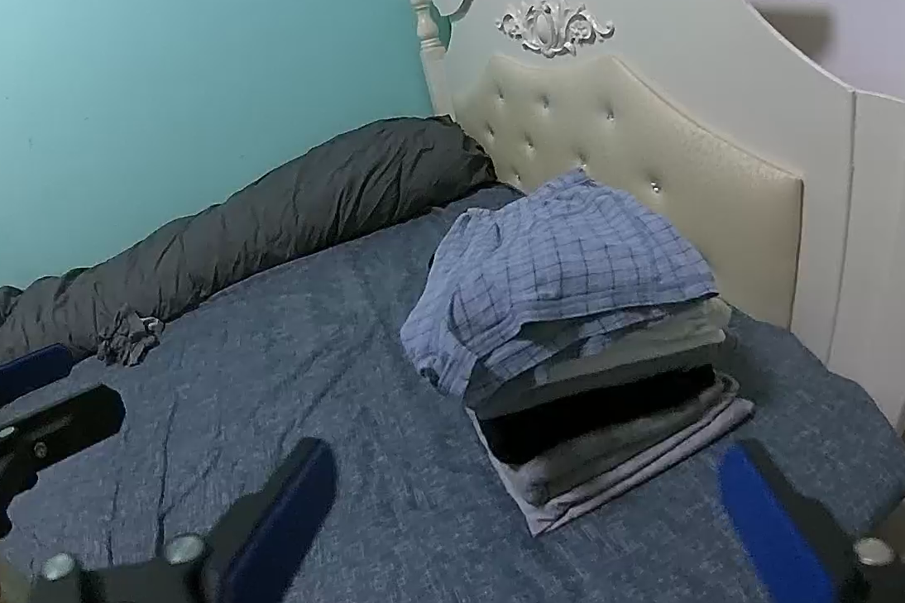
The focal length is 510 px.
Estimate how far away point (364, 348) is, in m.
0.79
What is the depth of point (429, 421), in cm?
61.2
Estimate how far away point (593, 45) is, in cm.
69.6
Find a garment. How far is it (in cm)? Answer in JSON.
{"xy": [578, 250], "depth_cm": 39.5}
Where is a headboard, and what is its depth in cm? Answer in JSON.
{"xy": [605, 45], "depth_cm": 66.9}
